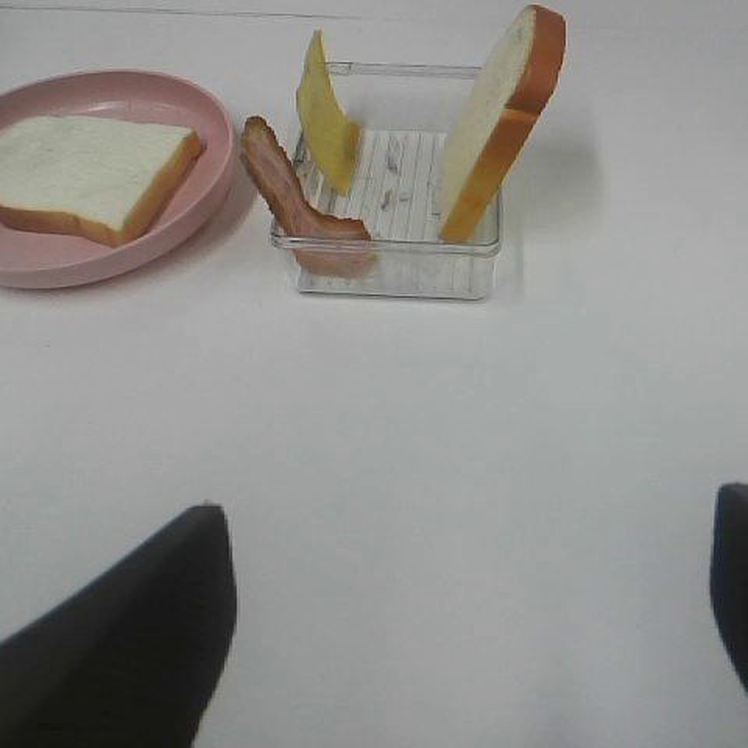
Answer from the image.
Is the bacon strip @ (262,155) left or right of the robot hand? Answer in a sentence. Aligning the TCP with the bacon strip @ (262,155) requires a shift to the left.
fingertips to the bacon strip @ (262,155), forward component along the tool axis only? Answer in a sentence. Looking down the gripper's axis, the fingertips are behind the bacon strip @ (262,155) by 13.6 in.
